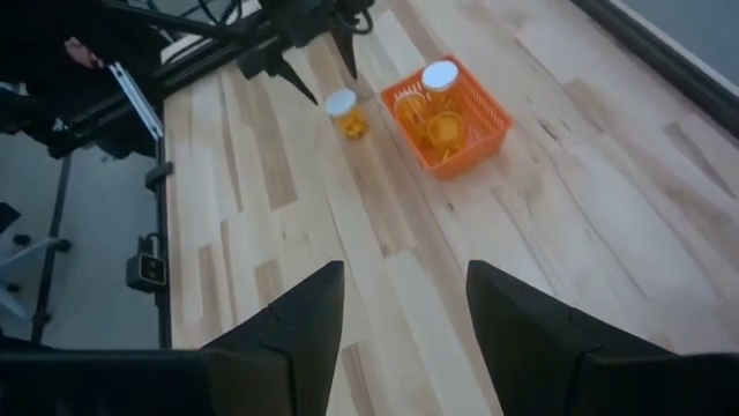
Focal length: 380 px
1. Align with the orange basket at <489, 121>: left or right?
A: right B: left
A
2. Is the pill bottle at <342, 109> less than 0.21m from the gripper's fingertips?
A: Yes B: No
B
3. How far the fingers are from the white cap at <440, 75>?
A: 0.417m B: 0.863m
A
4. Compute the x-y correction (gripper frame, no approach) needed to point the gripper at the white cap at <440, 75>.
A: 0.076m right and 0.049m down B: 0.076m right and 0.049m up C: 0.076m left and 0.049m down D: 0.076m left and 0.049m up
B
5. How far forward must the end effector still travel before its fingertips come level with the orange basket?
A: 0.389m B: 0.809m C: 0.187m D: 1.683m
A
